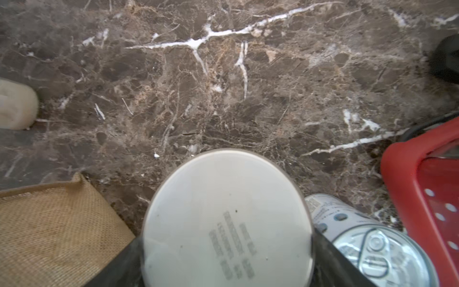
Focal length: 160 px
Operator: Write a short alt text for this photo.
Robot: A pale round object is seen close up above a brown marbled surface, with a can, a red item and a tan woven item around it.
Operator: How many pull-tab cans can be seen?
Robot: One can.
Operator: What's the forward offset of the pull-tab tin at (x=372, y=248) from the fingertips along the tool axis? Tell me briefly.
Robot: About 0.8 cm.
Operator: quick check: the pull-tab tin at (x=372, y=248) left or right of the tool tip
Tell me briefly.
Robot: From what I can see, right.
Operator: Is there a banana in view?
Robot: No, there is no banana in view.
